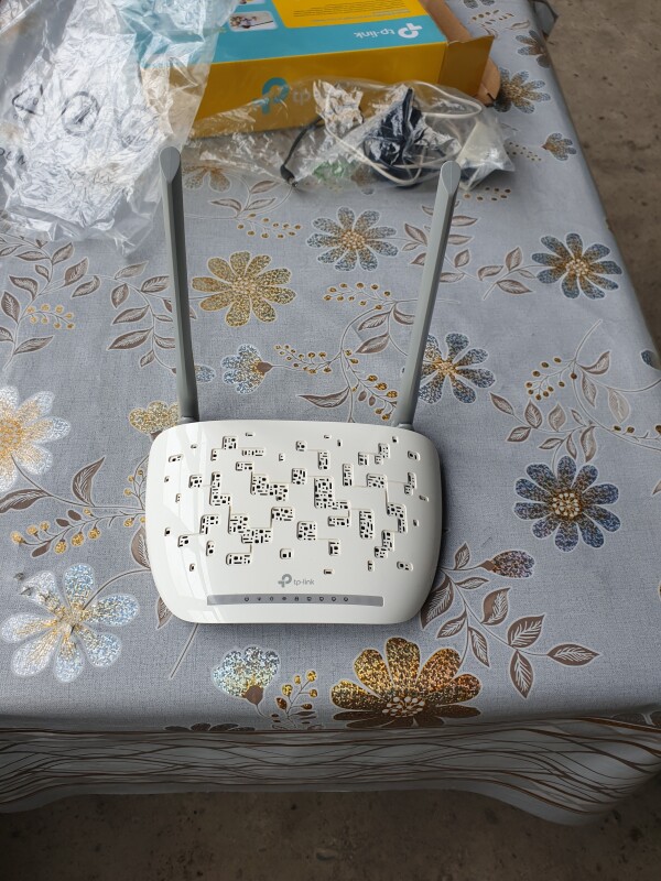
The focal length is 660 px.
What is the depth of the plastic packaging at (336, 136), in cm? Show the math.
Edge pixels: (191, 138), (503, 142)
True size ≈ 30.8 cm
Size in the image = √((503 − 191)² + (142 − 138)²) = 312 px
Depth = focal length × true size / size in the image = 660 × 30.8 / 312 = 65.2 cm
